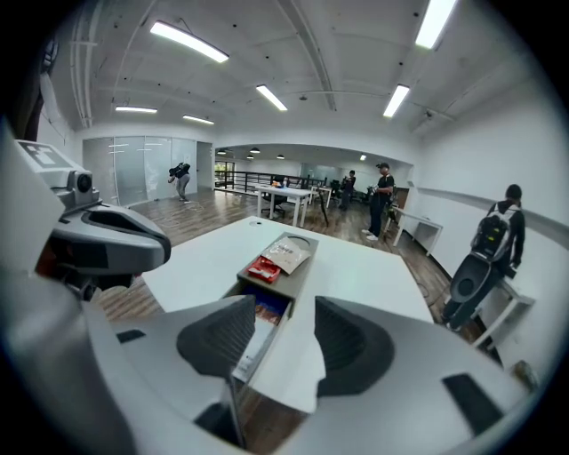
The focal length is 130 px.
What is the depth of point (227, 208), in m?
3.40
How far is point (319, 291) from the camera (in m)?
0.30
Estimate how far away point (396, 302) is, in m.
0.27
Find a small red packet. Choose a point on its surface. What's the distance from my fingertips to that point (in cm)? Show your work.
Where the fingertips would meet: at (277, 293), depth ≈ 10.7 cm
Small red packet: at (263, 269), depth ≈ 24.2 cm
Forward = object depth - fingertip depth = 24.2 - 10.7 = 13.5 cm
Right of the fingertips ≈ -3.5 cm
Down from the fingertips ≈ 1.9 cm
Straight-line distance = √(forward² + right² + down²) = √(13.5² + (-3.5)² + 1.9²) = 14.1 cm
